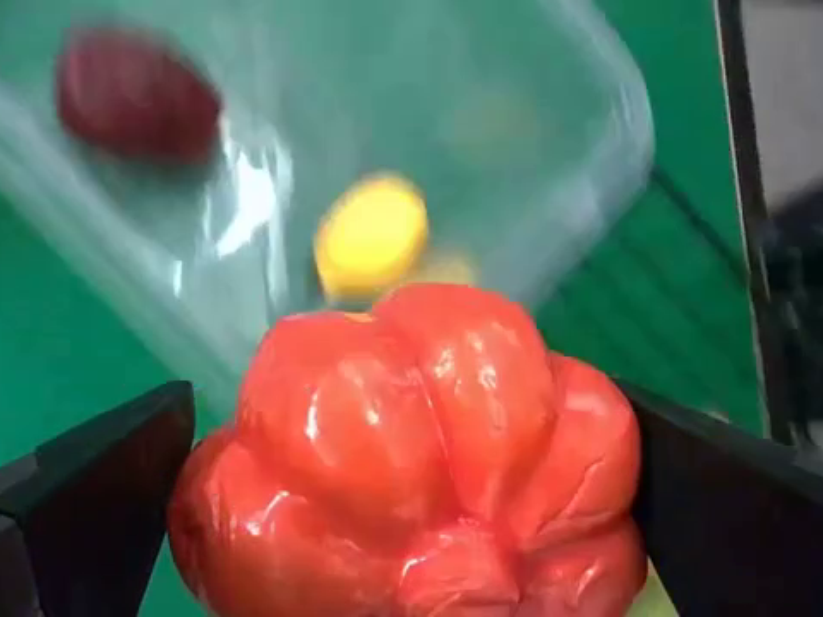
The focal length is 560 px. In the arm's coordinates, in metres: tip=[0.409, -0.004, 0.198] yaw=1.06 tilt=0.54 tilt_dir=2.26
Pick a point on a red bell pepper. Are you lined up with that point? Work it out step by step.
Red bell pepper: pixel (407, 489)
Spot straight below the gripper: (399, 410)
Gap right in the image ≈ -0.009 m
Gap up in the image ≈ -0.010 m
Image right, in the arm's axes = (cos(yaw), sin(yaw)) = (cos(1.06), sin(1.06)) = (0.489, 0.872)
Image up, in the arm's axes = (-sin(yaw), cos(yaw)) = (-0.872, 0.489)
Move = gap right × image right + gap up × image up = -0.009 × (0.489, 0.872) + (-0.010) × (-0.872, 0.489) = (0.004, -0.013) m
New position = tip + move = (0.409, -0.004) + (0.004, -0.013) = (0.413, -0.017) m
Distance to move = √(0.004² + (-0.013)²) = 0.014 m
Lined up (within 0.02 m)? 0.014 < 0.02, so yes
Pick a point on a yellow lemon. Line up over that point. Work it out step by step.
Yellow lemon: pixel (372, 232)
Spot straight below the gripper: (399, 410)
Gap right in the image ≈ 0.035 m (as if seen from straight overhead; perspective puts the point's pixel left of the landing spot)
Gap up in the image ≈ 0.086 m
Image right, in the arm's axes = (cos(yaw), sin(yaw)) = (cos(1.06), sin(1.06)) = (0.489, 0.872)
Image up, in the arm's axes = (-sin(yaw), cos(yaw)) = (-0.872, 0.489)
Move = gap right × image right + gap up × image up = 0.035 × (0.489, 0.872) + 0.086 × (-0.872, 0.489) = (-0.058, 0.073) m
New position = tip + move = (0.409, -0.004) + (-0.058, 0.073) = (0.351, 0.069) m
Distance to move = √((-0.058)² + 0.073²) = 0.093 m
Already lined up (within 0.02 m)? 0.093 ≥ 0.02, so no
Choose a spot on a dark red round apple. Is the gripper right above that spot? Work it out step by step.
Dark red round apple: pixel (136, 103)
Spot straight below the gripper: (399, 410)
Gap right in the image ≈ -0.078 m
Gap up in the image ≈ 0.133 m
Image right, in the arm's axes = (cos(yaw), sin(yaw)) = (cos(1.06), sin(1.06)) = (0.489, 0.872)
Image up, in the arm's axes = (-sin(yaw), cos(yaw)) = (-0.872, 0.489)
Move = gap right × image right + gap up × image up = -0.078 × (0.489, 0.872) + 0.133 × (-0.872, 0.489) = (-0.154, -0.003) m
New position = tip + move = (0.409, -0.004) + (-0.154, -0.003) = (0.255, -0.007) m
Distance to move = √((-0.154)² + (-0.003)²) = 0.154 m
Lined up (within 0.02 m)? 0.154 ≥ 0.02, so no
